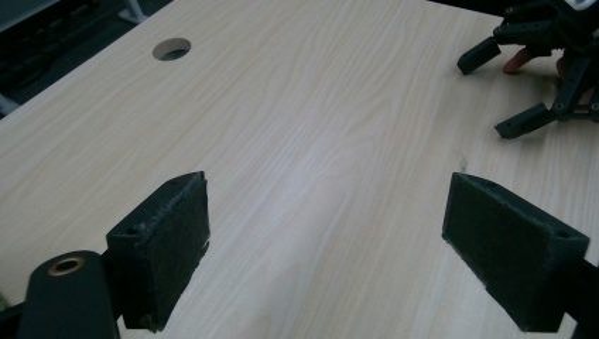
- foreground pick, point [373, 271] vs point [34, 48]: point [373, 271]
- Euclidean distance point [574, 109] to point [577, 100] (mm): 7
- camera-to-point [449, 150] distance (mm): 287
- point [574, 109] depth value (mm): 251
- camera-to-point [389, 269] distance (mm): 229
- distance camera to point [577, 100] (mm): 251
- point-to-point distance point [375, 154]–point [373, 271] (mm): 109
- Euclidean distance point [449, 150] to point [34, 48] (mm): 2035
